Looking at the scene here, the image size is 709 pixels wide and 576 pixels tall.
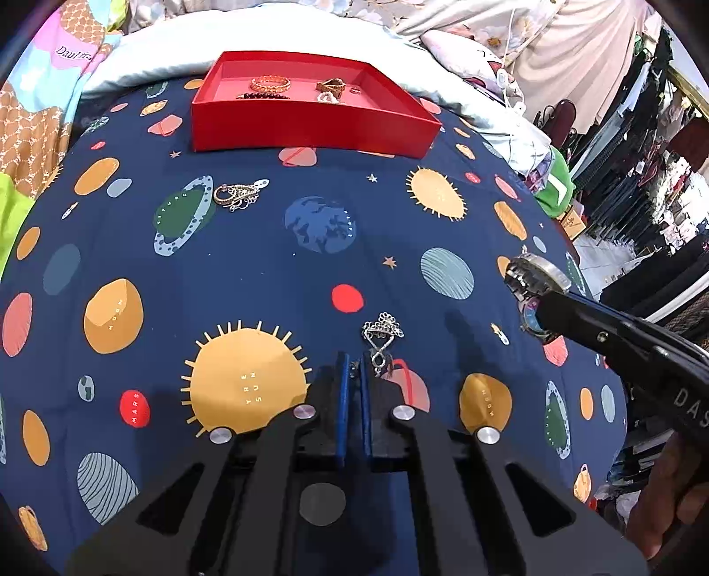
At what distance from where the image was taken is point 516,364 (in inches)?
6.95

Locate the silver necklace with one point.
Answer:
[383, 336]

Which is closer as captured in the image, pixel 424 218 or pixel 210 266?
pixel 210 266

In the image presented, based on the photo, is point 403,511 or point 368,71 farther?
point 368,71

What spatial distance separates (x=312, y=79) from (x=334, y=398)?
0.45m

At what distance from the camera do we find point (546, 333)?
0.360ft

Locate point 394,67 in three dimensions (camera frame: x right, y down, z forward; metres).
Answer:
(0.085, -0.470, 0.435)

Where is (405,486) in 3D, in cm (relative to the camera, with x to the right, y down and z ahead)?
(2.7, 10.6, 11.5)

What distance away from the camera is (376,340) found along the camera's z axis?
15.5 cm

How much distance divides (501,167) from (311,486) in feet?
1.58

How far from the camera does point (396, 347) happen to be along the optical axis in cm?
15.7

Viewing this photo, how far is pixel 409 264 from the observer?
193 mm

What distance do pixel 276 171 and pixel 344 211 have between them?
0.07 m

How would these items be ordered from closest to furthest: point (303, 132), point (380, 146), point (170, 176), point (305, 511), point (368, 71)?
point (305, 511)
point (170, 176)
point (303, 132)
point (380, 146)
point (368, 71)

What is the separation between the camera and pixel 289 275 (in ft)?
0.52

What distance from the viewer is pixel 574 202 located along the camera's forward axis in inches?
67.26

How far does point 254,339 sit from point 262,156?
0.16 meters

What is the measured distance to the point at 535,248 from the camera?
272mm

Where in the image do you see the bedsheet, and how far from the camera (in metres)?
(266, 275), 0.155 metres
